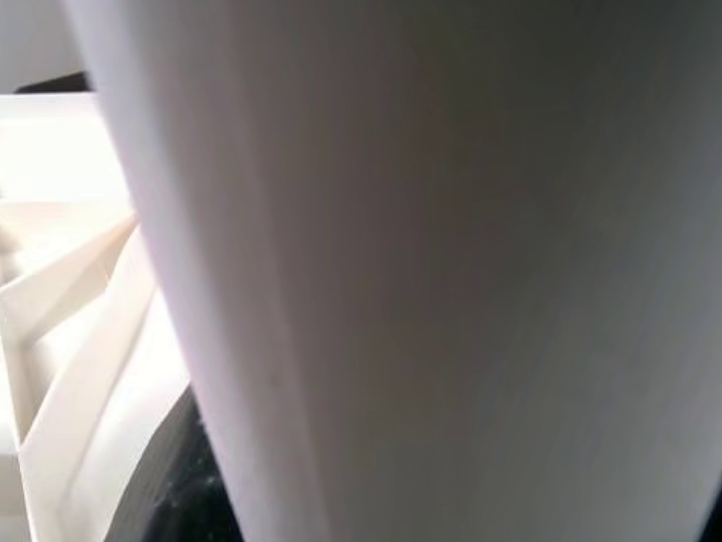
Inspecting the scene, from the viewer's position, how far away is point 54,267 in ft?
0.941

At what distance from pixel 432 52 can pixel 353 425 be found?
3.1 cm

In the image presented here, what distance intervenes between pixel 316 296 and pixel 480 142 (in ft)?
0.053

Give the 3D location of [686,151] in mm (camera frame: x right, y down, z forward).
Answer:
(22, -8, 40)

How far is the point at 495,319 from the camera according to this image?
0.152ft

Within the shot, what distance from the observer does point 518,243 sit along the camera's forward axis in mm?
43

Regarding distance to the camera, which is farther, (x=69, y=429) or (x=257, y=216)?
(x=69, y=429)

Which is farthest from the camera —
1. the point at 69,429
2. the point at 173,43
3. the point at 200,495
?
the point at 69,429

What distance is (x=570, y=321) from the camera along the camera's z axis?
0.153ft

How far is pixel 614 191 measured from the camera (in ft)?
0.135

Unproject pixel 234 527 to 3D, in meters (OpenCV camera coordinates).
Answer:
(-0.013, 0.026, 0.064)

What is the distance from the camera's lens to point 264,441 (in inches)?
2.18

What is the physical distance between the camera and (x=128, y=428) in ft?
0.793

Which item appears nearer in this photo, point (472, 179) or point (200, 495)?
point (472, 179)

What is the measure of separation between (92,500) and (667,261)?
0.219 meters

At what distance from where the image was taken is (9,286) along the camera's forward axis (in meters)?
0.262

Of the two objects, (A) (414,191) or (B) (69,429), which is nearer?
(A) (414,191)

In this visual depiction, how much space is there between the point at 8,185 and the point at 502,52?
41.6cm

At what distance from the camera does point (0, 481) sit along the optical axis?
0.214m

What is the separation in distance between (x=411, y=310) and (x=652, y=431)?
2.6 centimetres

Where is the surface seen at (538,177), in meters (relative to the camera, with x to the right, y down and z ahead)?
(0.012, -0.006, 0.040)

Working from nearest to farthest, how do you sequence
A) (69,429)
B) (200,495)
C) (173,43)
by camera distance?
(173,43) < (200,495) < (69,429)
